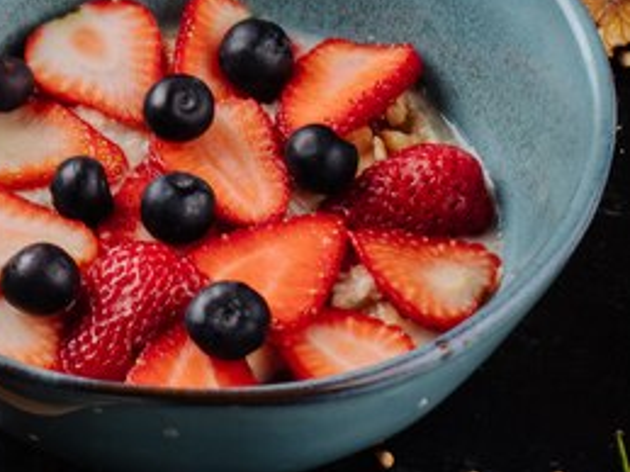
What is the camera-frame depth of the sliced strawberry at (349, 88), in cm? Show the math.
Edges: (285, 88), (414, 86)
True span across the view ~ 2.9 cm
Span in the image = sqrt((414 - 285)**2 + (88 - 86)**2) = 129 px
Focal length ~ 3320 px
Depth = focal length * true span / span in the image = 3320 * 2.9 / 129 = 74.6 cm
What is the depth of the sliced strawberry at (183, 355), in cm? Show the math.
Edges: (126, 378), (256, 378)
True span across the view ~ 2.6 cm
Span in the image = 256 - 126 = 130 px
Depth = focal length * true span / span in the image = 3320 * 2.6 / 130 = 66.4 cm
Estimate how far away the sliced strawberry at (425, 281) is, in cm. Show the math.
Edges: (352, 247), (499, 266)
True span across the view ~ 3.1 cm
Span in the image = sqrt((499 - 352)**2 + (266 - 247)**2) = 148 px
Depth = focal length * true span / span in the image = 3320 * 3.1 / 148 = 69.5 cm
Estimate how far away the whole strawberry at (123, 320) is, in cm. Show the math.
Edges: (161, 244), (86, 379)
True span across the view ~ 3.2 cm
Span in the image = sqrt((161 - 86)**2 + (379 - 244)**2) = 154 px
Depth = focal length * true span / span in the image = 3320 * 3.2 / 154 = 69.0 cm
